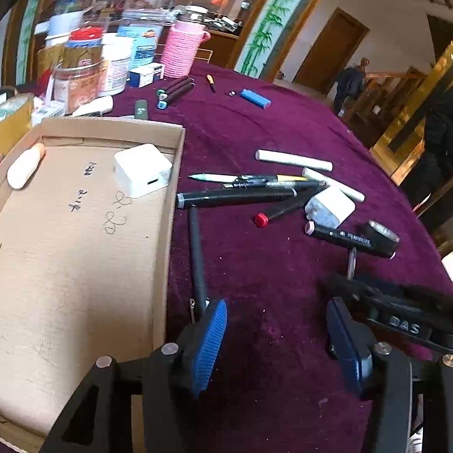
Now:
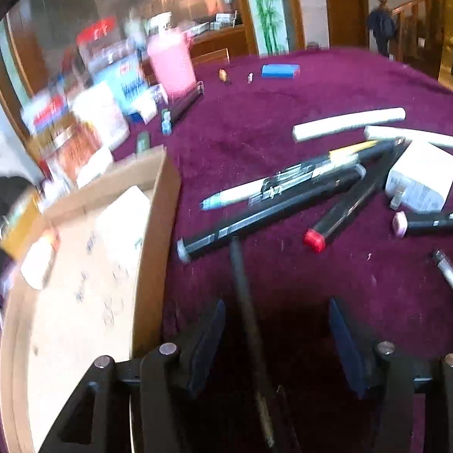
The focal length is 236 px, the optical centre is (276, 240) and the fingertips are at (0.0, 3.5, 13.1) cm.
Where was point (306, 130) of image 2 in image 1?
[265, 155]
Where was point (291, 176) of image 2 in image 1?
[253, 179]
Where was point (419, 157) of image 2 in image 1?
[331, 196]
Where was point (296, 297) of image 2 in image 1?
[243, 246]
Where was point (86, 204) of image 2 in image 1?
[90, 138]
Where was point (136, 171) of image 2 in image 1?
[151, 133]
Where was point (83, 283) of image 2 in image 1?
[81, 198]
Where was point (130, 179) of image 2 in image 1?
[145, 137]
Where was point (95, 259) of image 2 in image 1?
[94, 182]
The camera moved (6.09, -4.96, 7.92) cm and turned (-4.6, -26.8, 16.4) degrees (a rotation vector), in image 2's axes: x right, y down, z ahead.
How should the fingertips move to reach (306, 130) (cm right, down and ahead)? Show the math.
Match in image 1: (265, 155)
Lens distortion: too large to triangulate
Depth by eye ≈ 20.9 cm
Right of the camera ≈ 2.9 cm
Down from the camera ≈ -10.5 cm
Offset = (right, down, depth) - fingertips = (2.9, -10.5, 20.9) - (0.0, 3.5, 13.1) = (2.9, -14.0, 7.8) cm
Would closing now pinch that exact spot? no
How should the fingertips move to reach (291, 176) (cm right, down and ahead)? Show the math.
Match in image 1: (253, 179)
Lens distortion: small
Without the rotation = (253, 179) rotated by (4.6, 26.8, -16.4) degrees = (346, 148)
Shift in x = 346 - 291 = 55 px
Pixels from centre = 346 - 276 = 70 px
Depth = (focal length × move right - pixels from centre × move ahead) / shift = (236 × 6.09 - 70 × 7.92) / 55 = (1437.24 - 554.4) / 55 = 882.84 / 55 = 16.1 cm
Right of the camera = (x - centre x) × depth / focal length = (291 - 276) × 16.1 / 236 = 1.0 cm
Down from the camera = (y - centre y) × depth / focal length = (176 - 240) × 16.1 / 236 = -4.4 cm
Offset = (right, down, depth) - fingertips = (1.0, -4.4, 16.1) - (0.0, 3.5, 13.1) = (1.0, -7.9, 3.0) cm
Would closing now pinch that exact spot? no
